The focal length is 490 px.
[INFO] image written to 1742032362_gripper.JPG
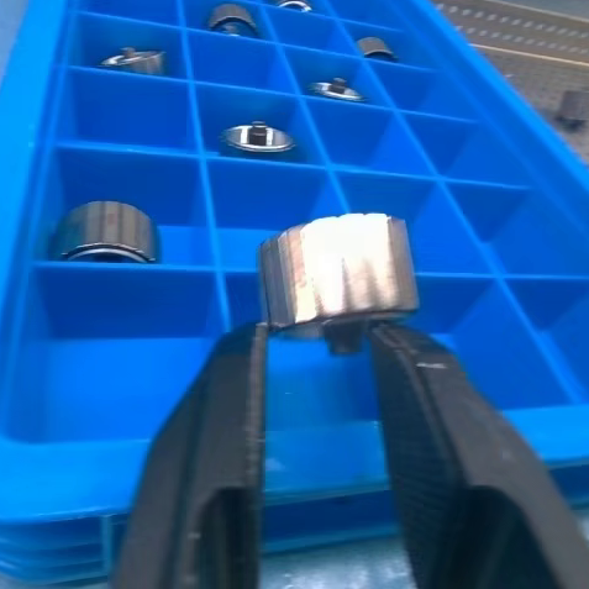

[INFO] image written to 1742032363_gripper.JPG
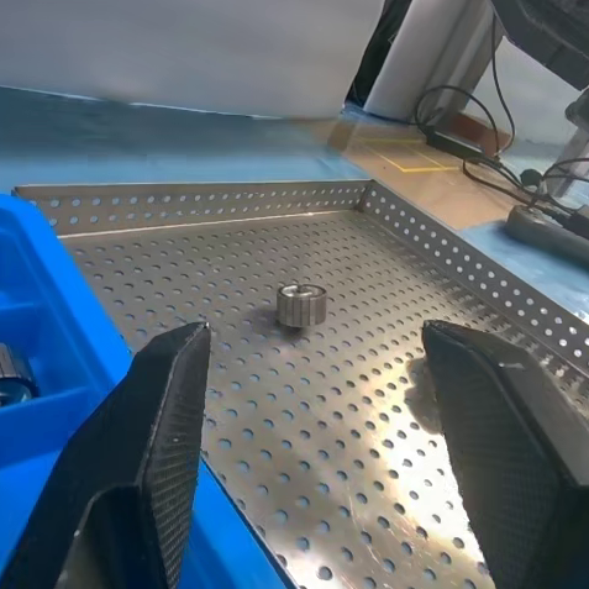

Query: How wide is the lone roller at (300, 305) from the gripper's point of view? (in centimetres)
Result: 3.4 cm
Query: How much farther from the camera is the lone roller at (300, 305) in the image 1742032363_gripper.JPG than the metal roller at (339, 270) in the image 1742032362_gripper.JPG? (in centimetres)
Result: 22.8 cm
